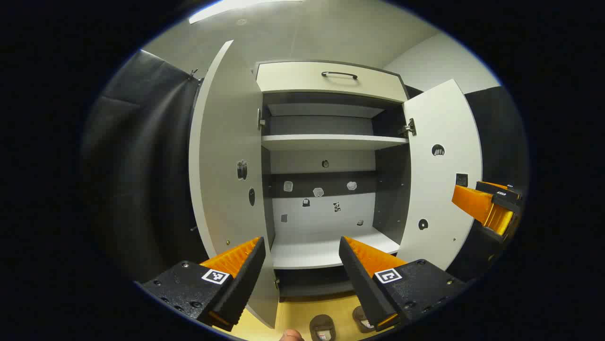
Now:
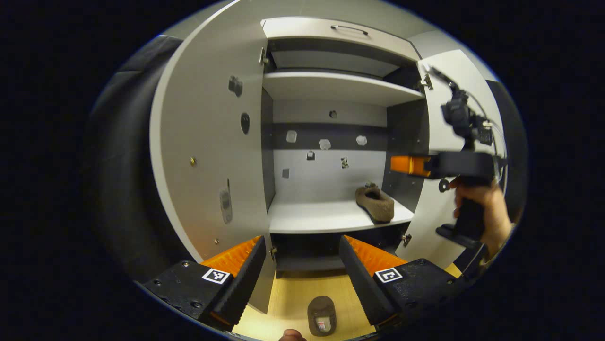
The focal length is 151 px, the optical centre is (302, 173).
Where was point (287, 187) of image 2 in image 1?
[285, 230]
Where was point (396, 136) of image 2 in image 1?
[383, 179]
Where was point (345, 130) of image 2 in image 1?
[337, 177]
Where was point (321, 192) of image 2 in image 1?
[317, 232]
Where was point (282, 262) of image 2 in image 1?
[285, 289]
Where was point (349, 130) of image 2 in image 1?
[340, 178]
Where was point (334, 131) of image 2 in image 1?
[326, 180]
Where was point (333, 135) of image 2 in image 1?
[326, 183]
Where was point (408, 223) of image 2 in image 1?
[395, 254]
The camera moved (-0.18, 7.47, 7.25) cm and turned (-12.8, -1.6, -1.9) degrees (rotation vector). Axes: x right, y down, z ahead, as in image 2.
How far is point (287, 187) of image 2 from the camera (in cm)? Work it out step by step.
Same point in image 1: (285, 230)
Lens distortion: too large to triangulate
Depth by eye ≈ 64.6 cm
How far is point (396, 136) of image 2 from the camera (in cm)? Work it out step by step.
Same point in image 1: (383, 179)
Lens distortion: too large to triangulate
Depth by eye ≈ 50.0 cm
